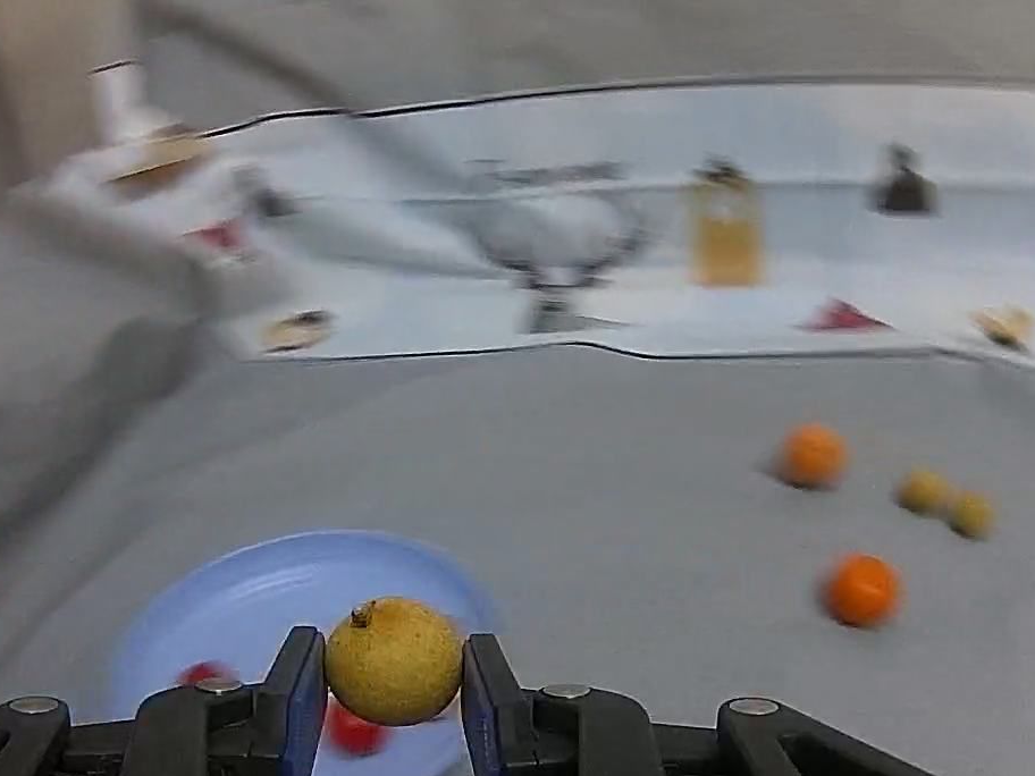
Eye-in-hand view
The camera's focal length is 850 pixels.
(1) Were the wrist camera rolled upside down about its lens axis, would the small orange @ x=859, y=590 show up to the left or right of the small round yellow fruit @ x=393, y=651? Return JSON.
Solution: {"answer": "left"}
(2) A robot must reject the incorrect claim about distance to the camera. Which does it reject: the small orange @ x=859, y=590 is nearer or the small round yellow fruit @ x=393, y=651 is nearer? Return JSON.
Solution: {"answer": "the small orange is nearer"}
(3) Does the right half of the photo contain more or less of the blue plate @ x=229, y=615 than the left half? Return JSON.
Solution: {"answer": "less"}
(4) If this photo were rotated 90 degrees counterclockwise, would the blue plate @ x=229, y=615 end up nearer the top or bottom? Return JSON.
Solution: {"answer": "bottom"}
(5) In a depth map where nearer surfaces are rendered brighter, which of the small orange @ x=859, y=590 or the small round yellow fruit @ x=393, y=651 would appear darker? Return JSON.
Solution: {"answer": "the small orange"}
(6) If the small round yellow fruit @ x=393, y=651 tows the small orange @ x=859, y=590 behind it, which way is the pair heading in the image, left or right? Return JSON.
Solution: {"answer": "left"}
